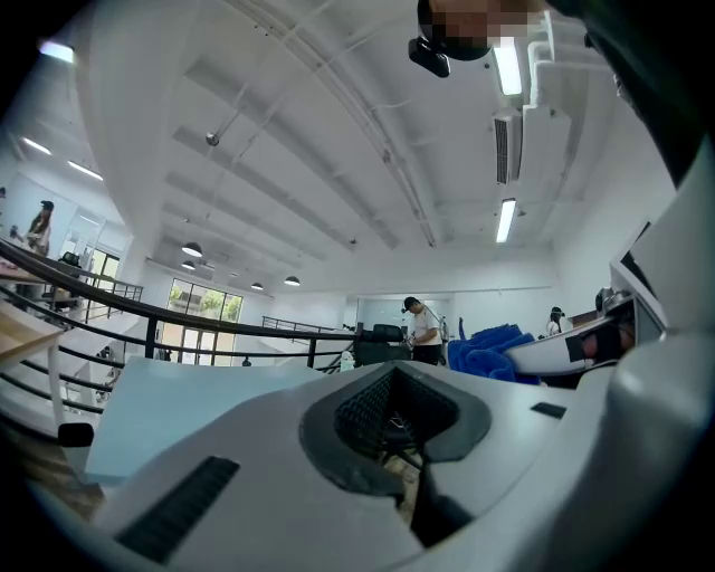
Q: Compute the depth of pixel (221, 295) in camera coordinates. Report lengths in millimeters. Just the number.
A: 6248
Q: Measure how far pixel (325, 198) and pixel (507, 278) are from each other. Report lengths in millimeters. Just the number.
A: 4713
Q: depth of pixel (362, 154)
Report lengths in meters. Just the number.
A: 2.384
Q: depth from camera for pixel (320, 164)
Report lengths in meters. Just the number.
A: 2.608
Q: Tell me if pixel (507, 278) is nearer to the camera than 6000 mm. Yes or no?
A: yes
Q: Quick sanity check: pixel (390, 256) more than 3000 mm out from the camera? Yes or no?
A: yes
